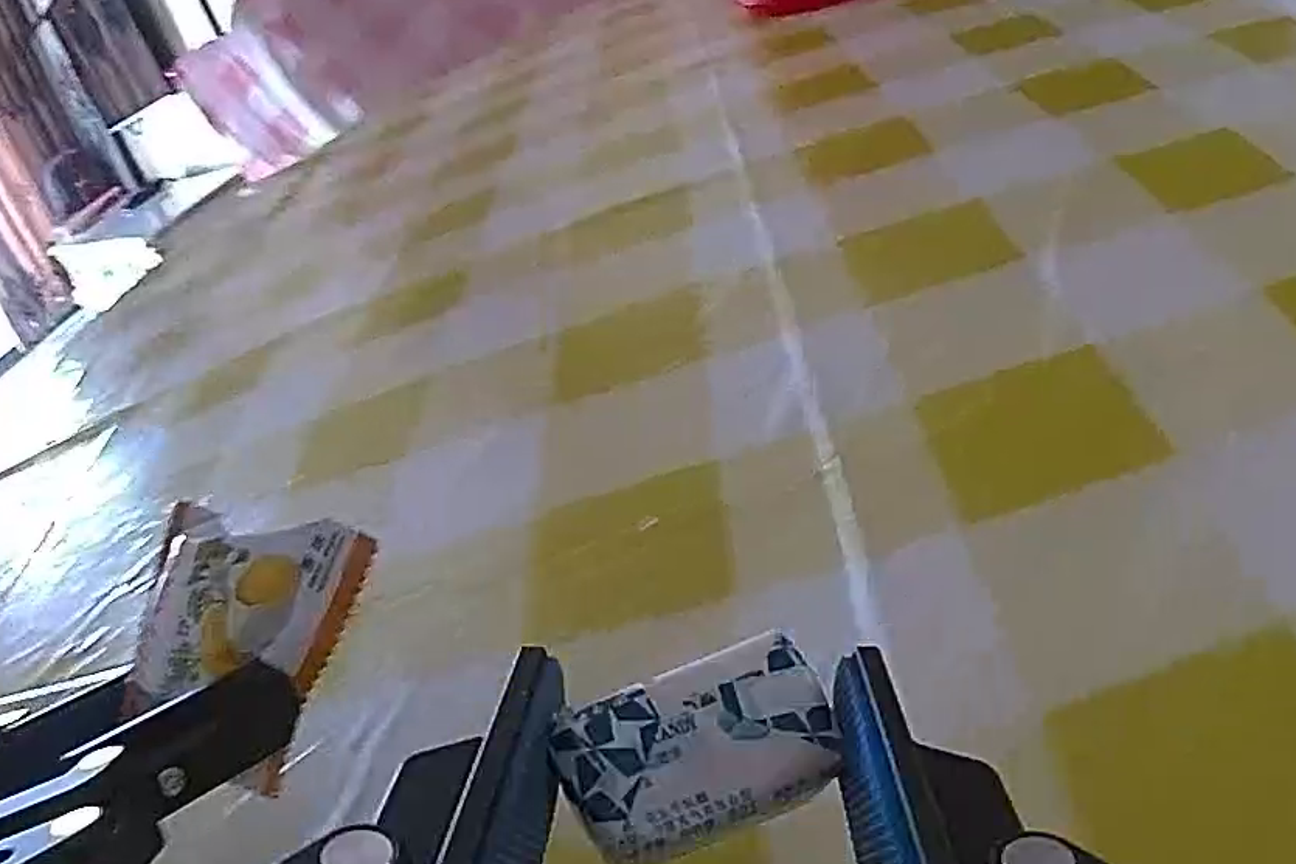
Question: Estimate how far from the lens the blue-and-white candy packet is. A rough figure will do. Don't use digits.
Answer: four inches

